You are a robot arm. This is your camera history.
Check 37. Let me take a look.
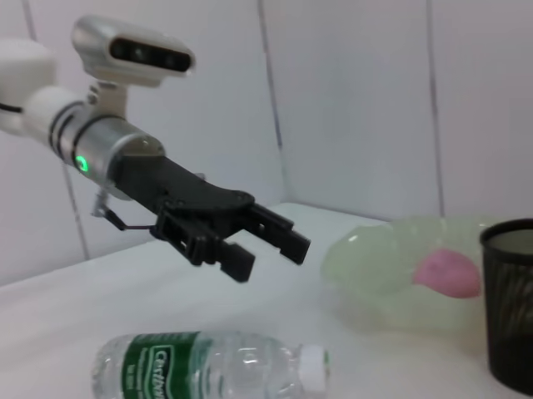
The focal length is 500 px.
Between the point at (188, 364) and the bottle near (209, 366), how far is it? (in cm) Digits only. 1.5
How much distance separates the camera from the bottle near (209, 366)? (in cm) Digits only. 35.1
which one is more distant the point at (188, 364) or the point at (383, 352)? point at (383, 352)
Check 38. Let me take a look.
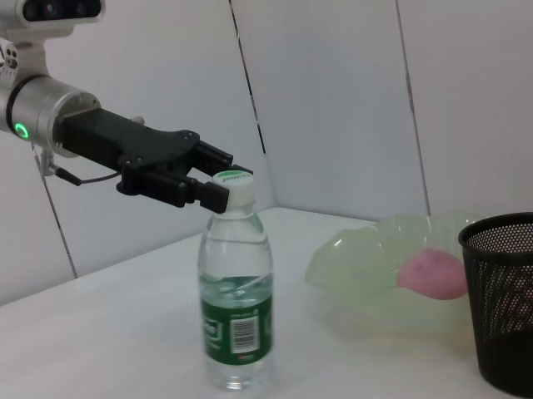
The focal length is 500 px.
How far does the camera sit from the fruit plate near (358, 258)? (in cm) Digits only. 55.4
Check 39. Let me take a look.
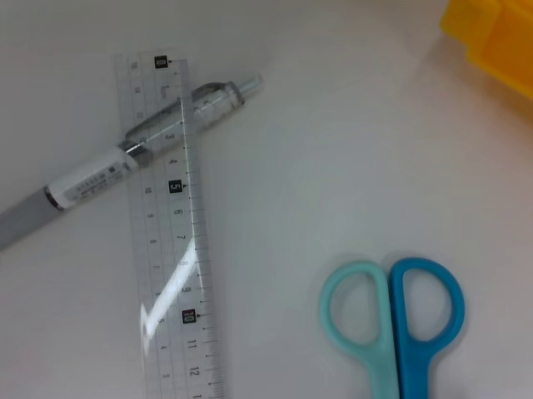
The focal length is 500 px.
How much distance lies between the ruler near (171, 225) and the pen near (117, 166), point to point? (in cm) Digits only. 3.1
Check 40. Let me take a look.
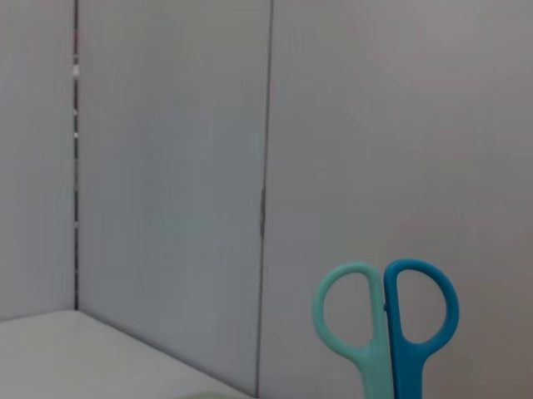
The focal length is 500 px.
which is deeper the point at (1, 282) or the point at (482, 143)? point at (1, 282)
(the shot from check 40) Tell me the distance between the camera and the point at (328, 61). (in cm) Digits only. 43.8
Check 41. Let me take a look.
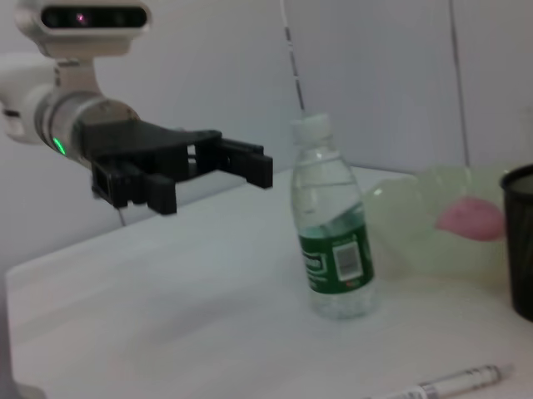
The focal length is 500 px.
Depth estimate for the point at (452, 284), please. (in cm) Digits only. 45.2
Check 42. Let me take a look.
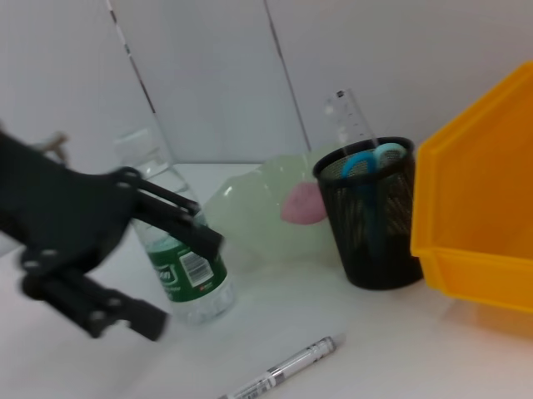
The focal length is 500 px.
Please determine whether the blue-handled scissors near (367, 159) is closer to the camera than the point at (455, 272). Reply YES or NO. NO.
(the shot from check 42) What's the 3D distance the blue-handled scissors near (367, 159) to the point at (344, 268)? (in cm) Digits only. 11.4
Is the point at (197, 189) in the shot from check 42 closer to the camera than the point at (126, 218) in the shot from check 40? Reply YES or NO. NO.
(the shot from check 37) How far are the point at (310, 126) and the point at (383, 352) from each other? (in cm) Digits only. 54.9
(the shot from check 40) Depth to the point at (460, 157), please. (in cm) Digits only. 36.5
